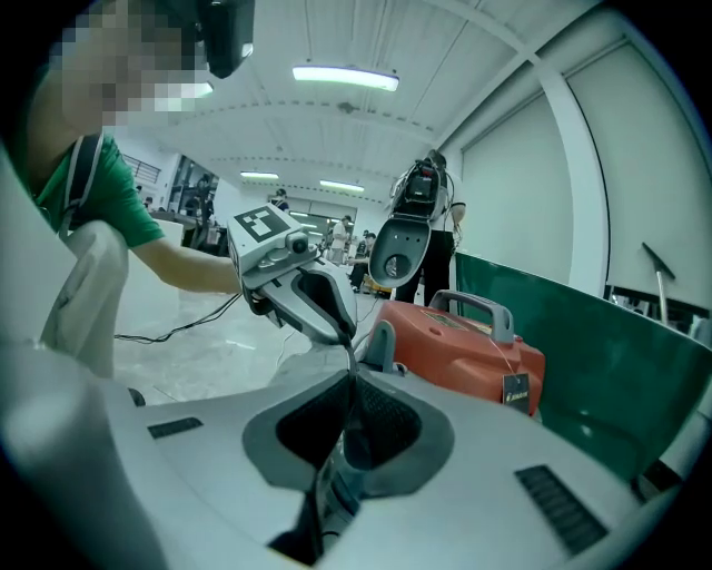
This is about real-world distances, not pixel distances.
Input: Distance from the spot at (237,161) to the spot at (304,158)? A rough figure will do.
Output: 2.0 m
Input: Which would the camera see as farther away: the spot at (237,161) or the spot at (292,223)?
Output: the spot at (237,161)
Input: Tell which is farther away: the spot at (243,222) or the spot at (471,233).
Output: the spot at (471,233)
Input: Estimate how far from the lens the spot at (362,259) is. A rough figure will do.
Output: 2.9 m
Input: Of the two, the spot at (246,293) and the spot at (304,158), which one is farther back?
Output: the spot at (304,158)
